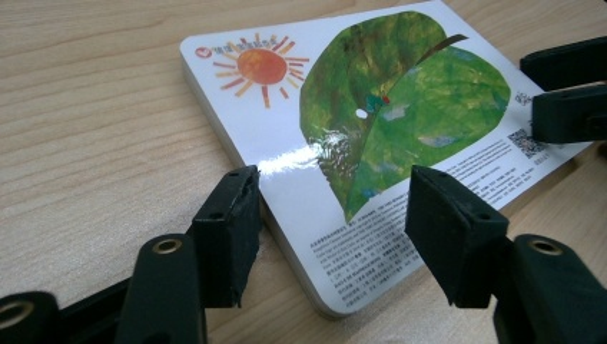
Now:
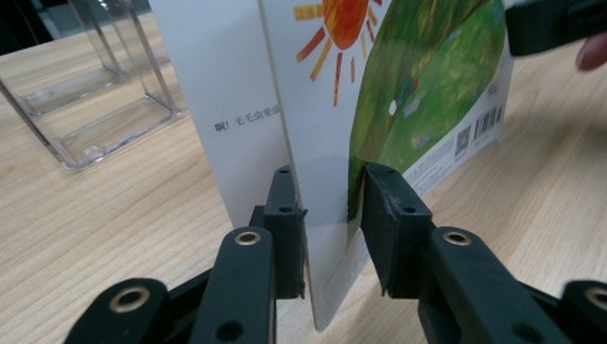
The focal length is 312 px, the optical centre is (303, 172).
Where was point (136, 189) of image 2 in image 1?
[66, 27]
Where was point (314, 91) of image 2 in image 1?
moved
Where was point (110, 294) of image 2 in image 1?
on the gripper
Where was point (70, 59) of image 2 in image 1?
out of view
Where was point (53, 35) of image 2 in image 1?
out of view
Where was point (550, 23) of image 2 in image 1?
moved
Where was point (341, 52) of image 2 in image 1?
moved
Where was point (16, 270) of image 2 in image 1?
out of view
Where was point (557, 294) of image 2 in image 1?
hidden
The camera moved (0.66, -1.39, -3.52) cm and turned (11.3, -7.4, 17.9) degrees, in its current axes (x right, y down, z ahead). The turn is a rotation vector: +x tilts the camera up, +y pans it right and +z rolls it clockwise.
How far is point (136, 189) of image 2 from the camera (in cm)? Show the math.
Match in image 1: (66, 27)
Lens distortion: small
Corrected for the turn = (66, 27) rotated by (-11.3, 7.4, -17.9) degrees = (113, 166)
Parallax in x = 113 - 136 = -23 px
Pixels from centre = 113 - 303 = -190 px
Depth = (focal length * move right - pixels from centre * move ahead) / parallax = (312 * 0.66 - (-190) * (-3.52)) / (-23) = (205.92 - 668.8) / (-23) = -462.88 / (-23) = 20.1 cm
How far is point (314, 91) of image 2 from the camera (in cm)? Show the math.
Match in image 1: it moved, so can't triangulate
Depth: about 7.1 cm
